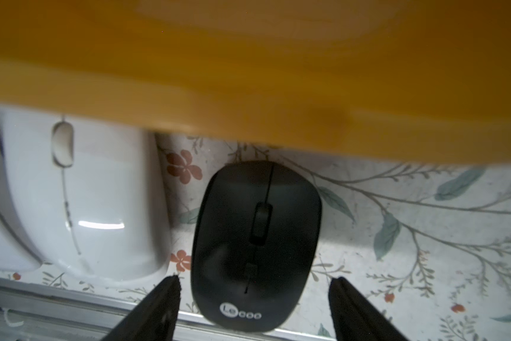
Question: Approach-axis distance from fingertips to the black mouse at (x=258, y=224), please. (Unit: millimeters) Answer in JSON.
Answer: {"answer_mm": 8}

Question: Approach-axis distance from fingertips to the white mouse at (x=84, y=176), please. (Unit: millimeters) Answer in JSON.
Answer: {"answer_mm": 10}

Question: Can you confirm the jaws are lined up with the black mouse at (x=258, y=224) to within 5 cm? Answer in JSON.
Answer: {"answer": true}

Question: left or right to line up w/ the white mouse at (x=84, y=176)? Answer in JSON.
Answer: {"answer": "left"}

